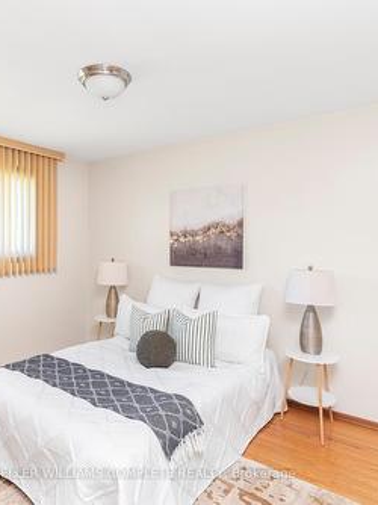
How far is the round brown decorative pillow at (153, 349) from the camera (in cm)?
266.0
